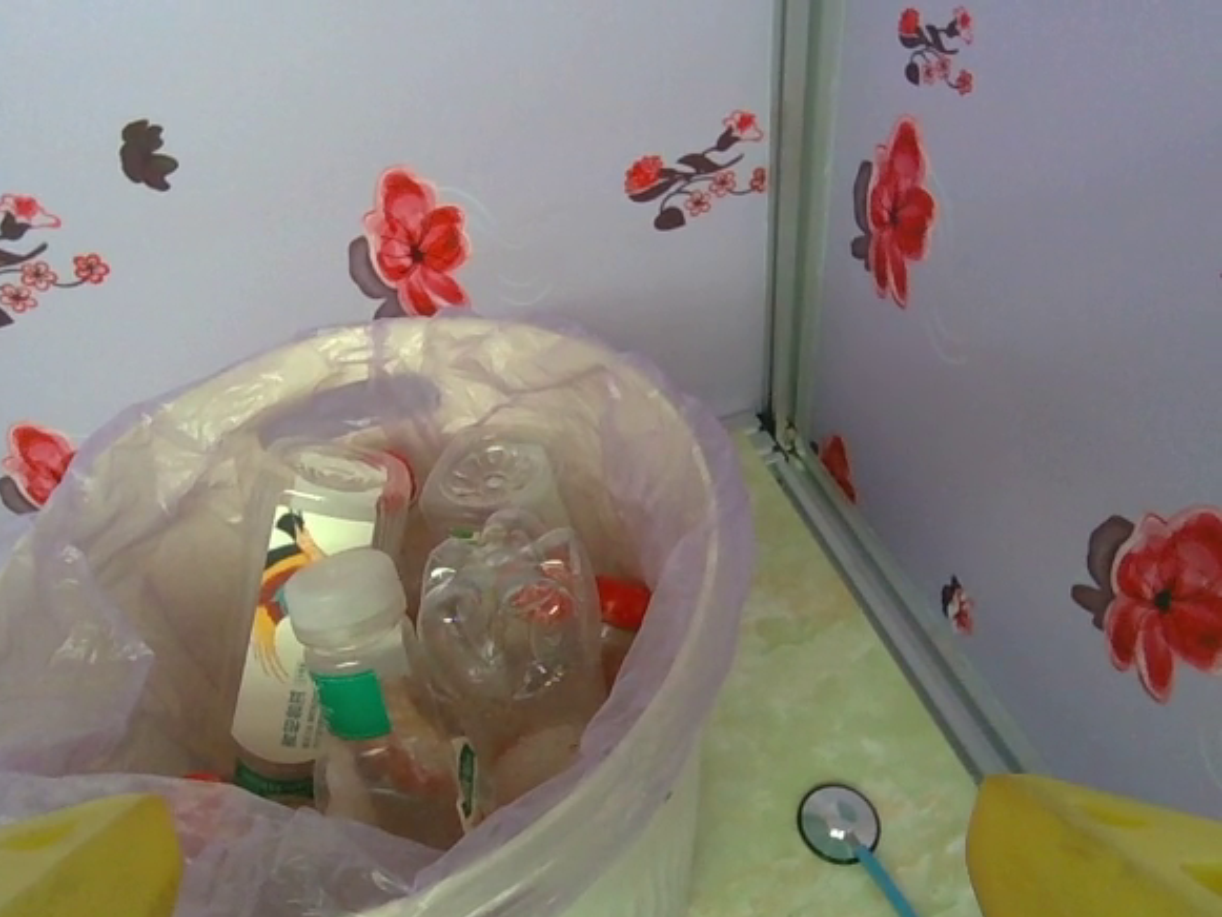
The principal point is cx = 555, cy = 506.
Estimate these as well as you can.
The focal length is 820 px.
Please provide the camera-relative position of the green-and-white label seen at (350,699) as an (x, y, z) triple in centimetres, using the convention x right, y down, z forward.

(-7.2, 6.8, 28.7)

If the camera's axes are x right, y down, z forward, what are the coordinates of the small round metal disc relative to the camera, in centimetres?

(16.4, 18.2, 47.5)

